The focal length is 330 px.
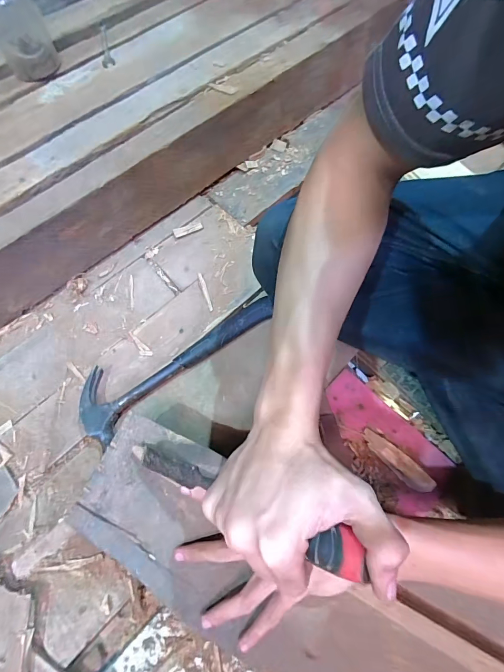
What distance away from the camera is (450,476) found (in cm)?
45.7

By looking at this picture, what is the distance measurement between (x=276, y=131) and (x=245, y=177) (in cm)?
12.5

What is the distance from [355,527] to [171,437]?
0.237 metres

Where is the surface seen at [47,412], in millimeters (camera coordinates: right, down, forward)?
(-298, 110, 481)

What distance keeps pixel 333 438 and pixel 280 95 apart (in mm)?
618

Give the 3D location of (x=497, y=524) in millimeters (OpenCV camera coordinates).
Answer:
(192, 145, 281)

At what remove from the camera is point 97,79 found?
58.8cm

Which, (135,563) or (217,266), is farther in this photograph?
(217,266)

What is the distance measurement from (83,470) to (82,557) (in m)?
0.097

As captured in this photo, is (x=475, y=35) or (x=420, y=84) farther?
(x=420, y=84)

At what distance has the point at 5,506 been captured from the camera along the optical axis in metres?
0.438

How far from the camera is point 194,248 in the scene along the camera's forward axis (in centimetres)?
58.5

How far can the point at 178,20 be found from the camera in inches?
25.40

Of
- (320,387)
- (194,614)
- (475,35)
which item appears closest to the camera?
(475,35)

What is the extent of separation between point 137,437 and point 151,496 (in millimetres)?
63

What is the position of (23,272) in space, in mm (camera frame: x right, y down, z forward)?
(-348, -98, 483)

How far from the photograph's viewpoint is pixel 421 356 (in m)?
0.363

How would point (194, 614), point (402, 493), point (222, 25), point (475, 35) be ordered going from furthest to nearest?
point (222, 25)
point (402, 493)
point (194, 614)
point (475, 35)

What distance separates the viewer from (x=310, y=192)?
277mm

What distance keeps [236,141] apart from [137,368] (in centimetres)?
46.2

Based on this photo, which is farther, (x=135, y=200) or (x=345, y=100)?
(x=345, y=100)

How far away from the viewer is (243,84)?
554 mm

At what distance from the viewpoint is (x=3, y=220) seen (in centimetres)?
45.9
